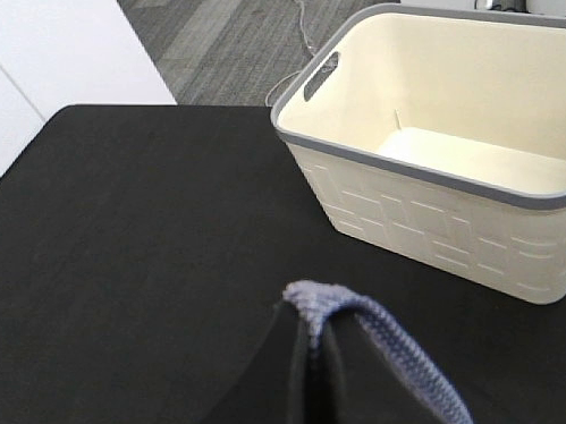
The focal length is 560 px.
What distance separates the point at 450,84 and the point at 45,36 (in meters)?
0.94

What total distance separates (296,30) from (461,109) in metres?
1.93

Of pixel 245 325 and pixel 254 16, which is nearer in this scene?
pixel 245 325

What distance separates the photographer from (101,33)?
1.44 metres

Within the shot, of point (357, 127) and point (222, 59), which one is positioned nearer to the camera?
point (357, 127)

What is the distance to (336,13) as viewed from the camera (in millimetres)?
2570

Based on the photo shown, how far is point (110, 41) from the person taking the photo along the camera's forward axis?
4.821 ft

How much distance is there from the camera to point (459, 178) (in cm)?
52.1

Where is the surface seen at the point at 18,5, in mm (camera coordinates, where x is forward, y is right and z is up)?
(1209, -558, 439)

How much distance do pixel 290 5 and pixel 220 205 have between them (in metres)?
2.11

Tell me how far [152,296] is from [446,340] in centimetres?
41.5

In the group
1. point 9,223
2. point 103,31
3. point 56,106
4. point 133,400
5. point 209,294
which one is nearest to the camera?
point 133,400

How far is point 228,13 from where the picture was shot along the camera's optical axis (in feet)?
9.47

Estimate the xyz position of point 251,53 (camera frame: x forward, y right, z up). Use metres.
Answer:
(2.568, -0.146, 0.729)

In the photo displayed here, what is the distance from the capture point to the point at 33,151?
1.18 m

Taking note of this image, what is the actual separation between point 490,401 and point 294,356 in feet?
1.81

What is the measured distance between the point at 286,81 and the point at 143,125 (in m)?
1.32

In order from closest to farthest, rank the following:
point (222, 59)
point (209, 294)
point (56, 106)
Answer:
point (209, 294) → point (56, 106) → point (222, 59)

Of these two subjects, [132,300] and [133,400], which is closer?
[133,400]

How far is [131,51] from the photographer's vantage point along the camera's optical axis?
1541mm

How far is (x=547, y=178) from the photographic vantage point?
0.73m

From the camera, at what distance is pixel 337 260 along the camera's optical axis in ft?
2.46

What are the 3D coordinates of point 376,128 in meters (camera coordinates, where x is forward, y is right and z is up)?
(0.849, 0.143, 0.128)
